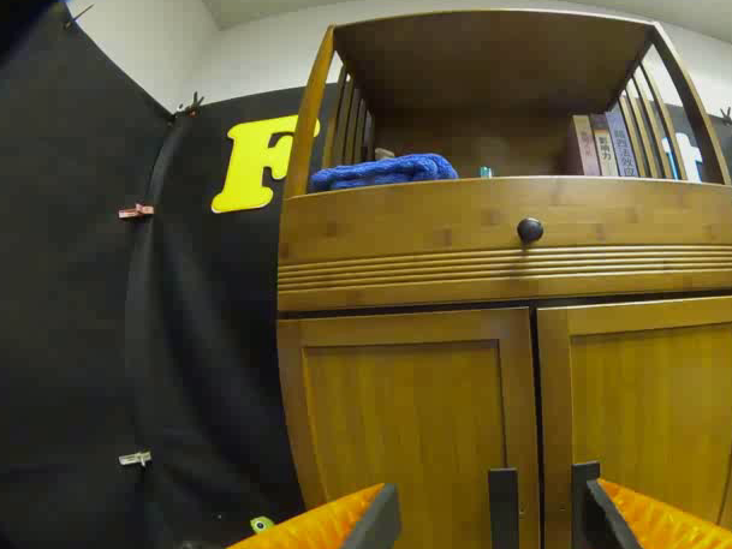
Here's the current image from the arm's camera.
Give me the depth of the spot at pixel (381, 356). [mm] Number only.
379

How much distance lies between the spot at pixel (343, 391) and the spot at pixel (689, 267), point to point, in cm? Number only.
39.9

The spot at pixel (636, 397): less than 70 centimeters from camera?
Yes.

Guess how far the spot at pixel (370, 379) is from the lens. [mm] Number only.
378

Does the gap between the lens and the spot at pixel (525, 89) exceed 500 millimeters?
Yes.

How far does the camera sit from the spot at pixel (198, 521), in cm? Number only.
78.7

